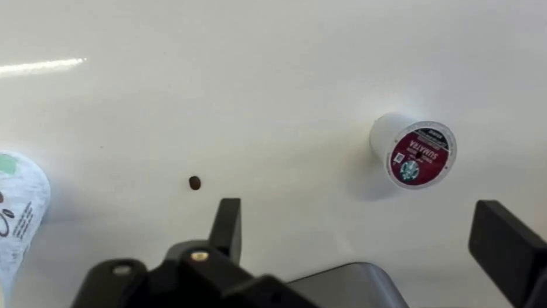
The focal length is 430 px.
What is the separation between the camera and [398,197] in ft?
1.133

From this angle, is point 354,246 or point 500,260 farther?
point 354,246

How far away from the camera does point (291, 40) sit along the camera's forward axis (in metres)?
0.286

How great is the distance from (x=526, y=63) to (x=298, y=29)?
0.173 metres

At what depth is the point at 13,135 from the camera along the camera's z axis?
279 mm

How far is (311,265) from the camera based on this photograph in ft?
1.168

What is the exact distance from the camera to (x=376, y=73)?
30.3 centimetres

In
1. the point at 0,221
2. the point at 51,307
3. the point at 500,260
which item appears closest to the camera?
the point at 500,260

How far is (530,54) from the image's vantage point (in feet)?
1.038

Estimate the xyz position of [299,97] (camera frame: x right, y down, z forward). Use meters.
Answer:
(0.018, -0.039, 0.301)

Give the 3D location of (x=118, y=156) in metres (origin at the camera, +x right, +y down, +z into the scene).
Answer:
(-0.107, 0.002, 0.296)

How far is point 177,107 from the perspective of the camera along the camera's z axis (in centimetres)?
29.0

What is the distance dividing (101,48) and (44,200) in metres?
0.105

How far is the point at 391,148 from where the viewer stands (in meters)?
0.278

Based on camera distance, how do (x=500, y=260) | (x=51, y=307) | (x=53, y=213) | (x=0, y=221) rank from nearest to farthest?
(x=500, y=260) < (x=0, y=221) < (x=53, y=213) < (x=51, y=307)

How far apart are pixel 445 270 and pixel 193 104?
0.875ft

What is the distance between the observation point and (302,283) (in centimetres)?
34.5

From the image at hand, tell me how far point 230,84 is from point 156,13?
0.204 feet

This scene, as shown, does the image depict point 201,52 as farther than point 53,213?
No

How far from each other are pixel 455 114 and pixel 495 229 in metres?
0.202

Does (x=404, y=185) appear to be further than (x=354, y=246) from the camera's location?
No

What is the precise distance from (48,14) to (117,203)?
0.426ft

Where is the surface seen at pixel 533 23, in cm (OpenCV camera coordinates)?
(18.4, -9.2, 30.8)
